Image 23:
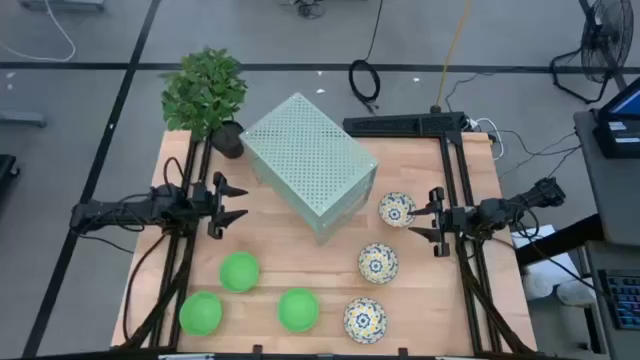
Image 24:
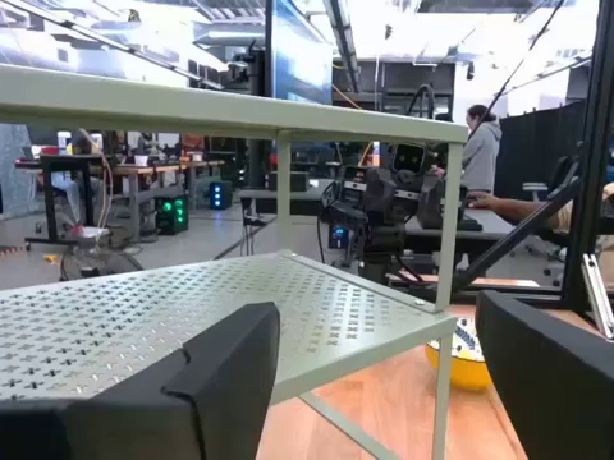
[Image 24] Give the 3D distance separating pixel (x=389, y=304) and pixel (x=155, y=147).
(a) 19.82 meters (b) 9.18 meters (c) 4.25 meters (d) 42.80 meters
c
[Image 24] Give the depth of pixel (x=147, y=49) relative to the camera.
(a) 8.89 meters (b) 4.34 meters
b
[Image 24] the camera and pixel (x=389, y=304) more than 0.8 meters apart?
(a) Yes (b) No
b
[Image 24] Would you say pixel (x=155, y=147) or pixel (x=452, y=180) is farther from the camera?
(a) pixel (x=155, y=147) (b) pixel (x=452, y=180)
a
